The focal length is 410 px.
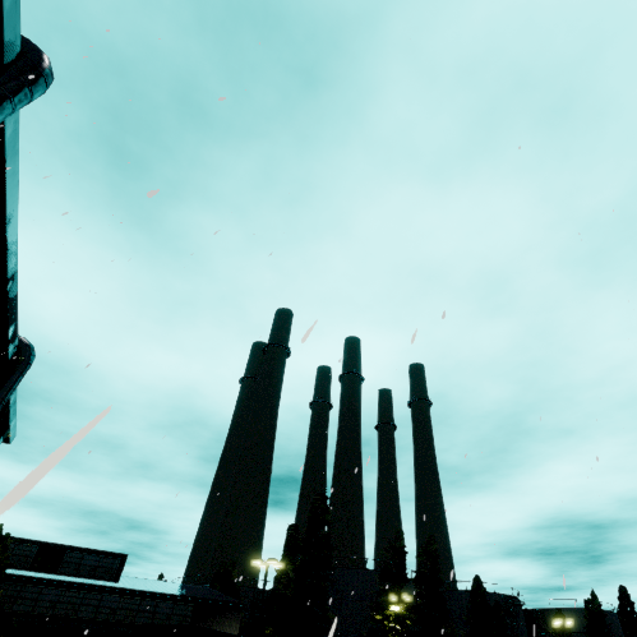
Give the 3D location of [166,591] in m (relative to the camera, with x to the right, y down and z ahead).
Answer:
(-11.72, 21.49, 34.33)

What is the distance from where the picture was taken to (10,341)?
74.5 feet

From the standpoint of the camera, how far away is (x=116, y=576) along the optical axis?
1381 inches

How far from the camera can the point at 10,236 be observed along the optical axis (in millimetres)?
17304

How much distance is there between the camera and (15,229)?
686 inches

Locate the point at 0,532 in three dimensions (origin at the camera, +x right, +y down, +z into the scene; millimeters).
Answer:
(-19733, 13368, 28063)

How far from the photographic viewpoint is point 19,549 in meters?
33.6

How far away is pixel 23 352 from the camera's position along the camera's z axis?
24097 millimetres

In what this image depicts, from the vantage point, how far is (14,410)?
29.4 m

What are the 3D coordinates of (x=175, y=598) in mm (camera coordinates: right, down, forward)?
(-10727, 21433, 33413)

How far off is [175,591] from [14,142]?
3518cm

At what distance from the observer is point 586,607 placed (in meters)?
57.8

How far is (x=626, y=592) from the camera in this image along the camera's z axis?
234ft

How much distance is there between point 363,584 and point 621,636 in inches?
1927
